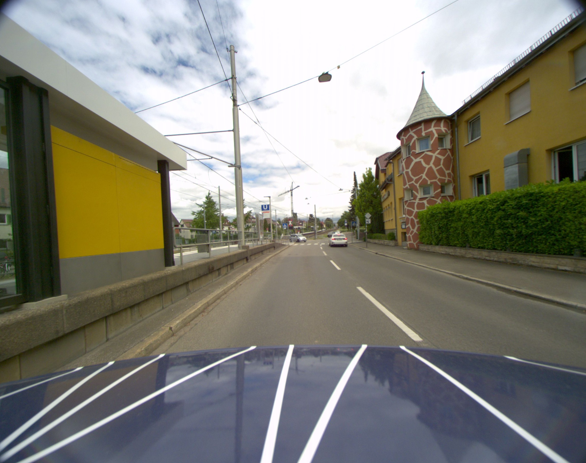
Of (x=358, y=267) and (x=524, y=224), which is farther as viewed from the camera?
(x=358, y=267)

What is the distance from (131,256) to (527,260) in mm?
11216

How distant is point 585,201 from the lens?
572 centimetres

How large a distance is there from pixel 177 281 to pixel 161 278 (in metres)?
0.30

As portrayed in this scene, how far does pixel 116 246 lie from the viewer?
3.36m

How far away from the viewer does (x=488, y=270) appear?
7854 millimetres

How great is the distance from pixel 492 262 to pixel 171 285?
441 inches

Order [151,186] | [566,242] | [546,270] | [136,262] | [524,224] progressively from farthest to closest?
[524,224] → [546,270] → [566,242] → [151,186] → [136,262]

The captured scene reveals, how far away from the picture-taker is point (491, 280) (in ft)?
21.8

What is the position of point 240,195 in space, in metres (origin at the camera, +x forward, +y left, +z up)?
(10.50, 2.53, 1.75)

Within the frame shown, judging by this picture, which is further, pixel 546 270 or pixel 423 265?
pixel 423 265

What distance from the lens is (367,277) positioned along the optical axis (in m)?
7.87

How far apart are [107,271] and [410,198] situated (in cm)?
1629

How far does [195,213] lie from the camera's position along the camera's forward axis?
46.8m

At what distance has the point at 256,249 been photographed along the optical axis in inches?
481

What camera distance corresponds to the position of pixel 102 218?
10.3ft

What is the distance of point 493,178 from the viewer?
11.2m

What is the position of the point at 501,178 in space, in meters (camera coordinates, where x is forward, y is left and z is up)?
(10.77, -10.32, 2.58)

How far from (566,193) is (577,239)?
133 centimetres

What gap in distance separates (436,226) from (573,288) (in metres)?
7.00

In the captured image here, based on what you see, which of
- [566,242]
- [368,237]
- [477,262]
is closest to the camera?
[566,242]

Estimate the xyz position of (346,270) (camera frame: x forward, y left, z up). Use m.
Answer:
(9.48, -2.38, -1.74)
